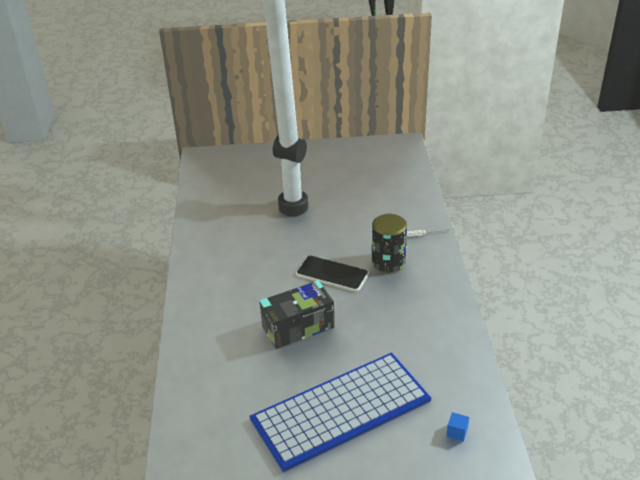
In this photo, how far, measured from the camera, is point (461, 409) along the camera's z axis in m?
1.45

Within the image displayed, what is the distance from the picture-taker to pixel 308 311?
1.55 meters

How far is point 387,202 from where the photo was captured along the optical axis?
6.384 ft

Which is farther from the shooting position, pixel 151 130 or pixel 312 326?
pixel 151 130

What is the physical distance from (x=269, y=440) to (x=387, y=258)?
1.648 feet

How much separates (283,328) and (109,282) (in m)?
1.37

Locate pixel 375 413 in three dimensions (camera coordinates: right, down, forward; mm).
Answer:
(98, 305, 1422)

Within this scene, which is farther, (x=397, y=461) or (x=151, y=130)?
(x=151, y=130)

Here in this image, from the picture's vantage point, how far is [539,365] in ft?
7.87

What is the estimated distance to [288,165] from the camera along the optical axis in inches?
72.36

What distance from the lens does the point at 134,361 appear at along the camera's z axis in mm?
2463

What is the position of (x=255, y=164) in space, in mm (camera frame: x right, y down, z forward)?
(-167, -196, 2095)

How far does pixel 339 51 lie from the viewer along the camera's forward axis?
6.664 ft

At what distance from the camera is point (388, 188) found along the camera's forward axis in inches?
78.42

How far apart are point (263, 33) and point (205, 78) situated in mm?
191

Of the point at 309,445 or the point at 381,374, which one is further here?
the point at 381,374

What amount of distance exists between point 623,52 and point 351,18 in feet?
6.03
